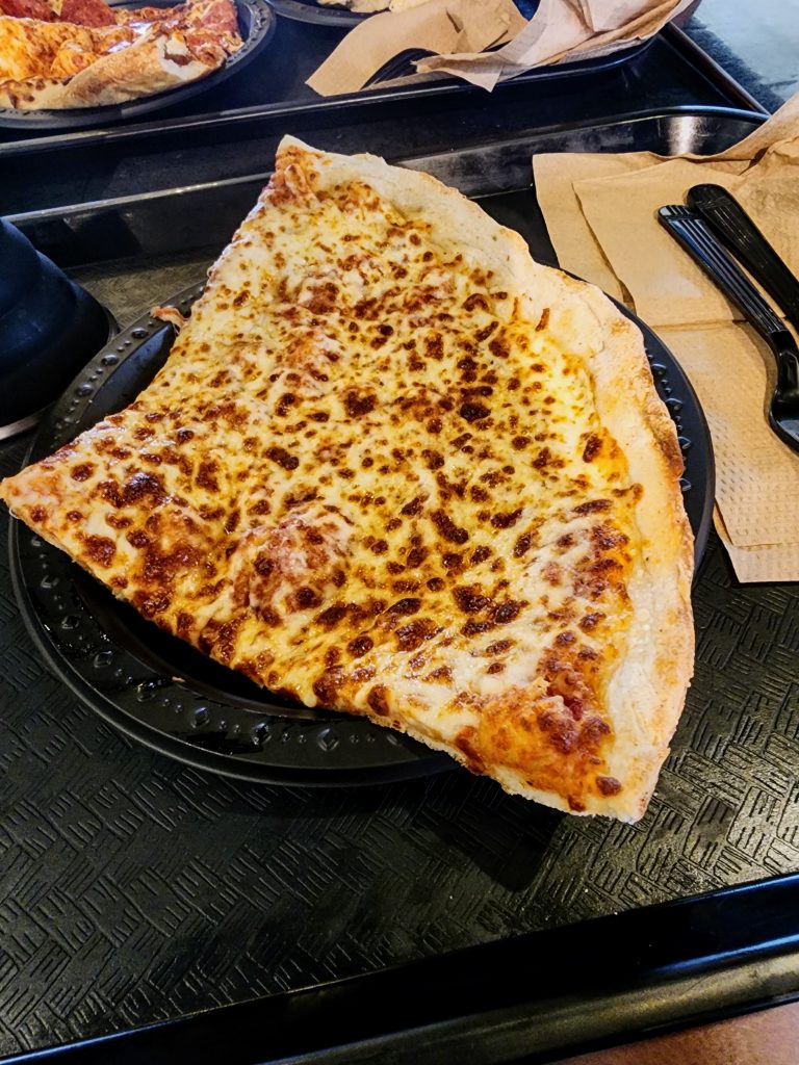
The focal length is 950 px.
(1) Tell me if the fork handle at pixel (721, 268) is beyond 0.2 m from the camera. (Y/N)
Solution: Y
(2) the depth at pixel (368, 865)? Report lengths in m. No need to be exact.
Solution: 0.29 m
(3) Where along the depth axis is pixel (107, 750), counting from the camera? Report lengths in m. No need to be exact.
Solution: 0.32 m
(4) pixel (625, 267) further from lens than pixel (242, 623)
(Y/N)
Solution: Y
